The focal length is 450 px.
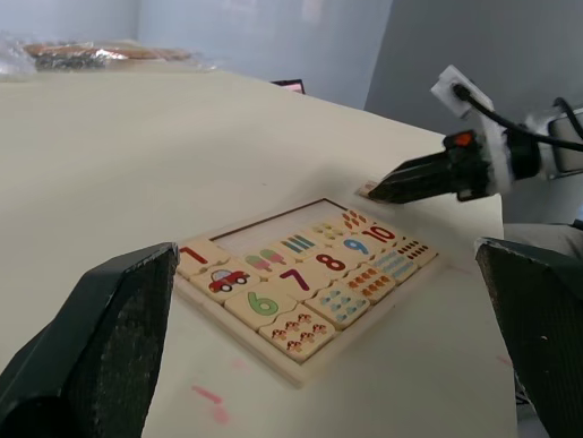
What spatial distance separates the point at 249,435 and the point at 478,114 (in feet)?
1.04

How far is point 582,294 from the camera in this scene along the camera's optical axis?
71 millimetres

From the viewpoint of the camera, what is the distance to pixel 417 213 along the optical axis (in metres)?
0.43

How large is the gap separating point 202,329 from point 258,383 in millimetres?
42

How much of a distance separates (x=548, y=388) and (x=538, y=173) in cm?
36.1

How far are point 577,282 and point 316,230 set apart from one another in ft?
0.89

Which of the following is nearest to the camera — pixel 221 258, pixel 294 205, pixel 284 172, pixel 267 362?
pixel 267 362

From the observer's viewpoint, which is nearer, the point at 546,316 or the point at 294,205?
the point at 546,316

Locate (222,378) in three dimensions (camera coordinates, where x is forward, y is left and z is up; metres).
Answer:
(0.202, 0.031, -0.072)

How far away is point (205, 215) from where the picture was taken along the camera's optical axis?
33.2cm

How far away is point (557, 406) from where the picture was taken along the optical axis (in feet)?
0.24

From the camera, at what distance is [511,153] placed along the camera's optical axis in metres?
0.38

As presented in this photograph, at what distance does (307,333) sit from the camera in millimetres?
236

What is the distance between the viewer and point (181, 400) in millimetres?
187

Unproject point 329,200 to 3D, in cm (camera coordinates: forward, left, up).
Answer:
(40.5, -3.5, 1.7)

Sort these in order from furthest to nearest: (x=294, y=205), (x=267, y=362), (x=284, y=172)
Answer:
(x=284, y=172)
(x=294, y=205)
(x=267, y=362)

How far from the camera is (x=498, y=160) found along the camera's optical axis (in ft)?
1.23

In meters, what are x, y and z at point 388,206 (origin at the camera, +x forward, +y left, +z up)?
(0.427, -0.093, 0.012)

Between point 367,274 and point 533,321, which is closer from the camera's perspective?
point 533,321

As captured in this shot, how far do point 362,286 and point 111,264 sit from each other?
0.735ft

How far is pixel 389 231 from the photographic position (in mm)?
369

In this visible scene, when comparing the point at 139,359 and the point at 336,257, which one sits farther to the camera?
the point at 336,257

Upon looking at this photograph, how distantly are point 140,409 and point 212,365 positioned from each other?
0.14 metres
